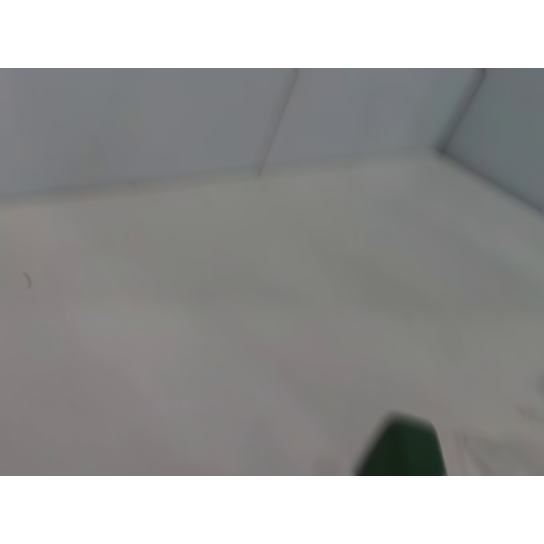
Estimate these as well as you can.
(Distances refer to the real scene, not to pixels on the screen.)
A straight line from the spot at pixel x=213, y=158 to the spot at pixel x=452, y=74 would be 15.1in long.
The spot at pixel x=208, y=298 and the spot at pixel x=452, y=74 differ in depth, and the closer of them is the spot at pixel x=208, y=298.
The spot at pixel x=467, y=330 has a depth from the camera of 18.9in.
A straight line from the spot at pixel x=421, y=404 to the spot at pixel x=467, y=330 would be 4.8in long.
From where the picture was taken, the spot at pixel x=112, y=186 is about 17.7in away.
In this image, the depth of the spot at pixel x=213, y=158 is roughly 20.5in.
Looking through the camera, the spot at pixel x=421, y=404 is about 14.9in away.
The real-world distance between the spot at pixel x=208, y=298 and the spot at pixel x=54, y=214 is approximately 4.3in.
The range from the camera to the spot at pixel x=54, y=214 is 15.8in.
